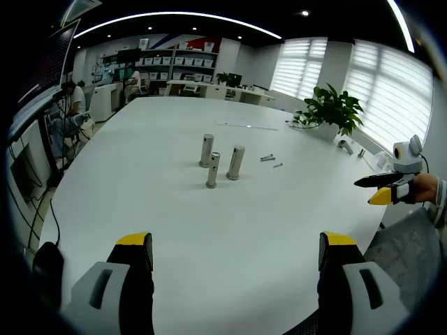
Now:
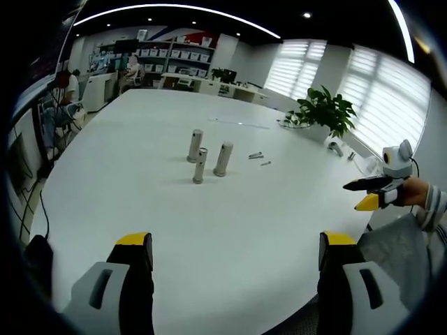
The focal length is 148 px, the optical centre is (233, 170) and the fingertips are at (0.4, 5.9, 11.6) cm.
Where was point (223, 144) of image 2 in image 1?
[235, 148]
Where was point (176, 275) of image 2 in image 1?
[184, 278]
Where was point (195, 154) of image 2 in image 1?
[208, 159]
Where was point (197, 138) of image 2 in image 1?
[208, 143]
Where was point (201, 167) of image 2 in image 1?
[214, 172]
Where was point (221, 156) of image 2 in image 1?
[233, 160]
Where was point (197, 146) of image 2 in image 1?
[208, 150]
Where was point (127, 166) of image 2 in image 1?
[138, 173]
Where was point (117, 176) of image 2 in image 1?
[129, 182]
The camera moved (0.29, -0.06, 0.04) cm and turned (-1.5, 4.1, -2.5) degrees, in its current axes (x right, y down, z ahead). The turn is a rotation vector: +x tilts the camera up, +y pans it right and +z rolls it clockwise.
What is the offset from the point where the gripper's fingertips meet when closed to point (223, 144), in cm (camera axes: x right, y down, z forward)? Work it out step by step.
In image 1: (235, 148)
Lens distortion: small
Corrected for the turn = (235, 148) rotated by (1.5, -4.1, 2.5) degrees = (225, 144)
Parallax in x = 225 - 223 = 2 px, too small to triangulate
Estimated depth ≈ 24.9 cm
Right of the camera = (x - centre x) * depth / focal length = (223 - 233) * 24.9 / 148 = -1.7 cm
Down from the camera = (y - centre y) * depth / focal length = (144 - 170) * 24.9 / 148 = -4.4 cm
Offset = (right, down, depth) - fingertips = (-1.7, -4.4, 24.9) - (0.4, 5.9, 11.6) = (-2.1, -10.3, 13.3) cm
Would closing now pinch that exact spot? no
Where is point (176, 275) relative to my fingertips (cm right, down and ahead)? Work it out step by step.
In image 1: (184, 278)
Lens distortion: too large to triangulate
Estimated depth ≈ 12.3 cm
Right of the camera ≈ -6.2 cm
Down from the camera ≈ 11.5 cm
Offset = (right, down, depth) - fingertips = (-6.2, 11.5, 12.3) - (0.4, 5.9, 11.6) = (-6.6, 5.6, 0.7) cm
Would closing now pinch that exact spot? no
